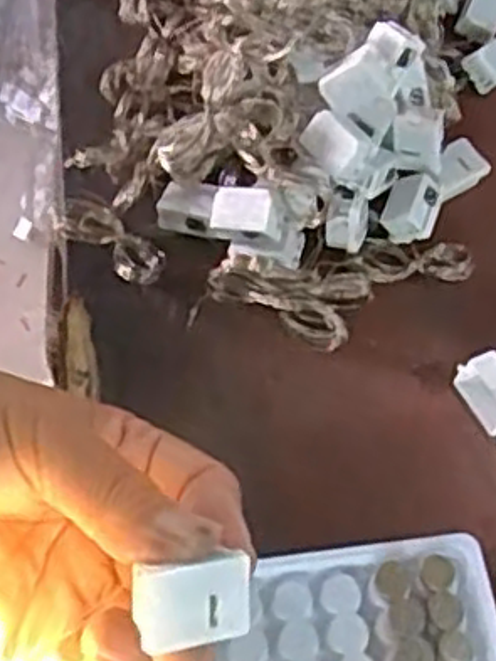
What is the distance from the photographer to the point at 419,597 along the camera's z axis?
0.33m

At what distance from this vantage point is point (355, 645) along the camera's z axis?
1.056 feet

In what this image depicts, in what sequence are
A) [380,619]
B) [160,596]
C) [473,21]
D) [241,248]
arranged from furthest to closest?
[473,21]
[241,248]
[380,619]
[160,596]

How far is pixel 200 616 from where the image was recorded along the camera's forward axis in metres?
0.24

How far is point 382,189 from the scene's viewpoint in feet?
1.33

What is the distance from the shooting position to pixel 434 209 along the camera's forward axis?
1.295ft

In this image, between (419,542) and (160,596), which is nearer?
(160,596)

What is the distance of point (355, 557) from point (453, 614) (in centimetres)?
3.4

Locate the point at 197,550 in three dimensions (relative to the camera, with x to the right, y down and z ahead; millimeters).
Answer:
(-12, 51, 240)

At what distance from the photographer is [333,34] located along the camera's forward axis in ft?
1.25

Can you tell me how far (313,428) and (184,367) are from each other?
5.3cm

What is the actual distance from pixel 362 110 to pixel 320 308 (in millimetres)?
81

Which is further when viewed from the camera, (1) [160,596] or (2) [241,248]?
(2) [241,248]

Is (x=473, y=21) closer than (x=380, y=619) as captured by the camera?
No

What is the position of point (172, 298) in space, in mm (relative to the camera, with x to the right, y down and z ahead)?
(-30, -13, 390)

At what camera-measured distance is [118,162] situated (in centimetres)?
40.4

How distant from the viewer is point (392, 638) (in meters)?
0.32

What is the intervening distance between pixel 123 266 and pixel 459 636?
17.5cm

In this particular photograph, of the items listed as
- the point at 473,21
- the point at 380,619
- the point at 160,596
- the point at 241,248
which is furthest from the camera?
the point at 473,21

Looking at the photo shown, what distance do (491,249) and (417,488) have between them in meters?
0.11

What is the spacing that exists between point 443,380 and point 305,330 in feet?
0.18

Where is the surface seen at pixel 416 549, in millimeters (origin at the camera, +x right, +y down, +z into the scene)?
(55, 70, 333)

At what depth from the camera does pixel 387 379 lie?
380mm
